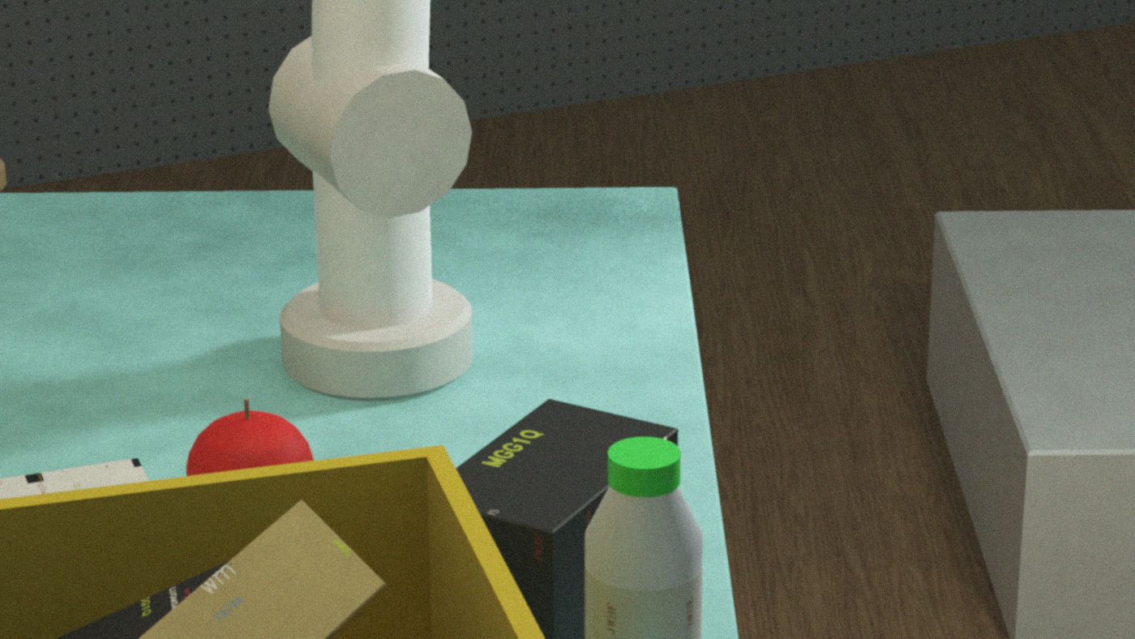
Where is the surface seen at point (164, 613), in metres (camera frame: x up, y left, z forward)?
(-0.115, 0.158, 1.047)

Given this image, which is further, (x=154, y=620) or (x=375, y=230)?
(x=375, y=230)

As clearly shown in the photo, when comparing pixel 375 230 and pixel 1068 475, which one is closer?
pixel 375 230

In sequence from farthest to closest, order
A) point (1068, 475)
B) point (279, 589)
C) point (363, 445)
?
1. point (1068, 475)
2. point (363, 445)
3. point (279, 589)

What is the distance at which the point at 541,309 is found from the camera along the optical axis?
1.560 m

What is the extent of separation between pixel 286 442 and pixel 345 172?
0.172 m

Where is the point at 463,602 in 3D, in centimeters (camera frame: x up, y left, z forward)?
(-11.3, 4.2, 106.7)

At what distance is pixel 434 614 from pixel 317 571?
122mm

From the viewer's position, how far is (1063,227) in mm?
3194

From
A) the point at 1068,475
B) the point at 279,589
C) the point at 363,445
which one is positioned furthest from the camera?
the point at 1068,475

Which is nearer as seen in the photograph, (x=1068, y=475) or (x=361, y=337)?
(x=361, y=337)

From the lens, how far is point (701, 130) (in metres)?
4.221

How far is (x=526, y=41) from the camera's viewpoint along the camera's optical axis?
426.7 cm

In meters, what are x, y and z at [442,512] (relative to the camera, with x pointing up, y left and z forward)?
(-0.079, 0.051, 1.090)

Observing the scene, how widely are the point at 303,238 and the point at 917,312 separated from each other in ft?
6.501

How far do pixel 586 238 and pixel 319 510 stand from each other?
0.584 m

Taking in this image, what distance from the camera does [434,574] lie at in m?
1.122

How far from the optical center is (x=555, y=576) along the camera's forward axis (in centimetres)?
115.9

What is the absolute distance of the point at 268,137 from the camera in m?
4.144

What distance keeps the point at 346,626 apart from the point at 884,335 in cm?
248.9

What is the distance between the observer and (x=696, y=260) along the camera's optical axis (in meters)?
3.718

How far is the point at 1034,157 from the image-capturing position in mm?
4097

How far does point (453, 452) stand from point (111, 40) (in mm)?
2714
